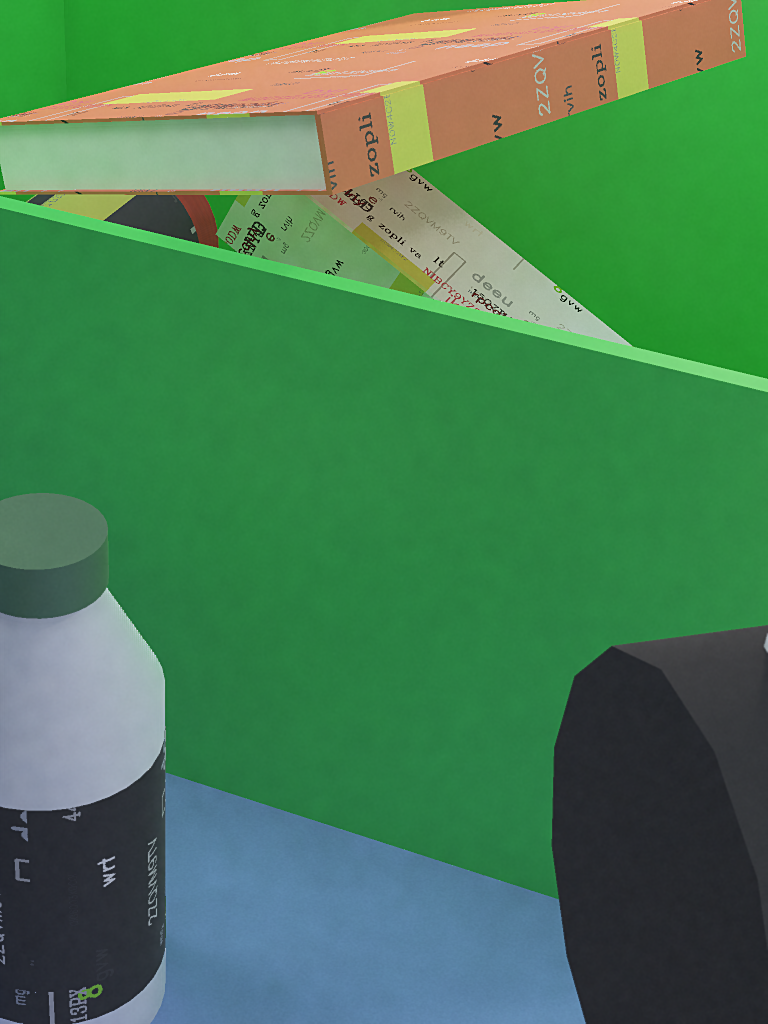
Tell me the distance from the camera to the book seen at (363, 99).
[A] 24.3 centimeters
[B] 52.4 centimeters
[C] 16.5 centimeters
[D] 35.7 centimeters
[B] 52.4 centimeters
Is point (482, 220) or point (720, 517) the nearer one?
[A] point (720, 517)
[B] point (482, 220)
[A] point (720, 517)
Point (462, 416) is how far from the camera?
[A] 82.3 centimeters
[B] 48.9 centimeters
[B] 48.9 centimeters
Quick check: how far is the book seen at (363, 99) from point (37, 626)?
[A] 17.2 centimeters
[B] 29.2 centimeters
[A] 17.2 centimeters
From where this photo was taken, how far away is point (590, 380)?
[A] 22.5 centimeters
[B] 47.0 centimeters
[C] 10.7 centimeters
[B] 47.0 centimeters
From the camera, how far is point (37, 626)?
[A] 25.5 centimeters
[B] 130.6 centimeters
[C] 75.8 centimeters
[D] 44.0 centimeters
[D] 44.0 centimeters
